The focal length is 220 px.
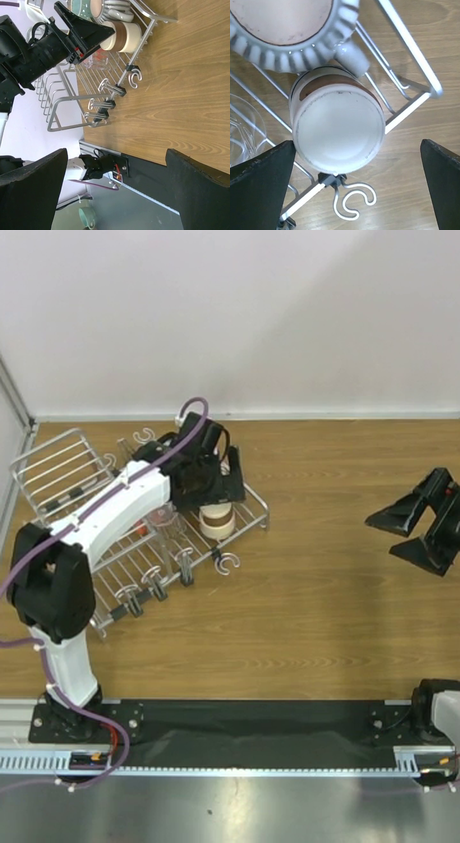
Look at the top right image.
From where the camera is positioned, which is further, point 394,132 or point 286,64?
point 394,132

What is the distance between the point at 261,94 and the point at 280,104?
2.4 centimetres

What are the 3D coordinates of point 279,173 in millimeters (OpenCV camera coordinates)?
(-36, 33, 123)

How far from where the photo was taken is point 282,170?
0.13 metres

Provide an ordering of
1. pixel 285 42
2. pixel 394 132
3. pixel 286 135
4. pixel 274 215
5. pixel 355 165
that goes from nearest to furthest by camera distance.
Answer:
1. pixel 274 215
2. pixel 285 42
3. pixel 355 165
4. pixel 286 135
5. pixel 394 132

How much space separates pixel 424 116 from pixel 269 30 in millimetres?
249

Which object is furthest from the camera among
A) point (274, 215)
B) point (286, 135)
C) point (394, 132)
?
point (394, 132)

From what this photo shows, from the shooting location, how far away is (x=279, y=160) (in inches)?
4.87

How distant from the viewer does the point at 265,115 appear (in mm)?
264

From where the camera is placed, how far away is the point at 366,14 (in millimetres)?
258

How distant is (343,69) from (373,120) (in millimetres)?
52

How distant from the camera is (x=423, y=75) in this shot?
0.19 metres

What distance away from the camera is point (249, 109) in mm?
258

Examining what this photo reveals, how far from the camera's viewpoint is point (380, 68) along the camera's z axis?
0.28 metres

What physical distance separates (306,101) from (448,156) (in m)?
0.09

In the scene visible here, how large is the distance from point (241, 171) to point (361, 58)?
0.12 metres

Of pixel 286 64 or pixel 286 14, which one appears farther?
pixel 286 64

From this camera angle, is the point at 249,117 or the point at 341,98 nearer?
the point at 341,98

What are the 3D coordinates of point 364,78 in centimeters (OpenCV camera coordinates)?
(2.5, -4.6, 27.8)

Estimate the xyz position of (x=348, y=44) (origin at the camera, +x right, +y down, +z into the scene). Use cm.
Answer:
(0.2, -5.0, 15.8)

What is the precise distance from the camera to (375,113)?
152mm

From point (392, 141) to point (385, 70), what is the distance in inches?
4.27

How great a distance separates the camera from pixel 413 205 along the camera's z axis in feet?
1.18
